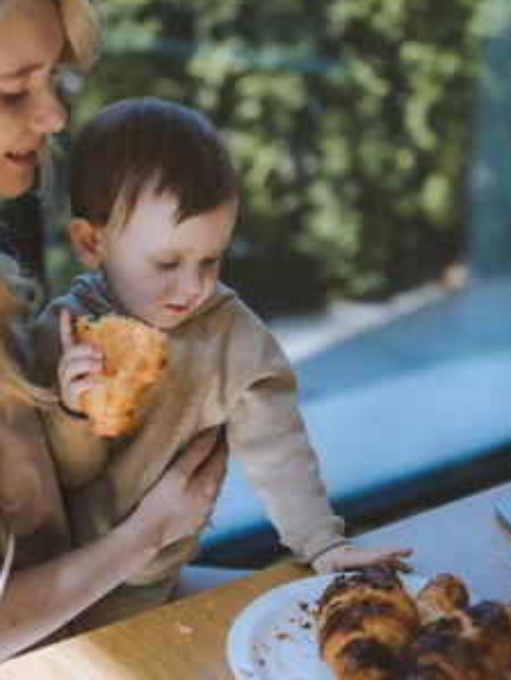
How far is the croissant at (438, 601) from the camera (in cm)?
111.6
